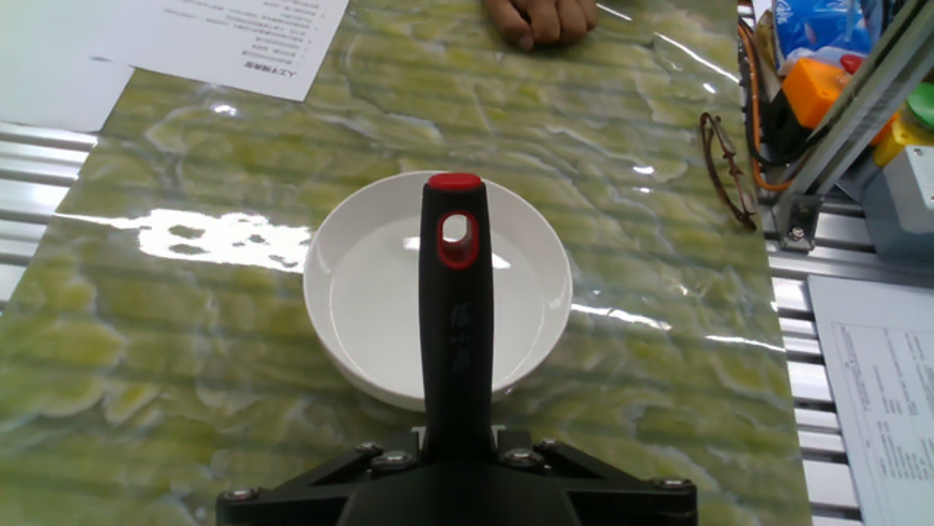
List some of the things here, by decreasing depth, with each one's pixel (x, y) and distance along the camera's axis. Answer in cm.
1. eyeglasses: [709, 126]; 66.8 cm
2. white paper sheet: [266, 47]; 66.8 cm
3. white paper sheet: [48, 75]; 61.8 cm
4. orange plastic object: [812, 86]; 60.5 cm
5. white paper sheet: [877, 341]; 55.2 cm
6. white bowl: [361, 268]; 49.7 cm

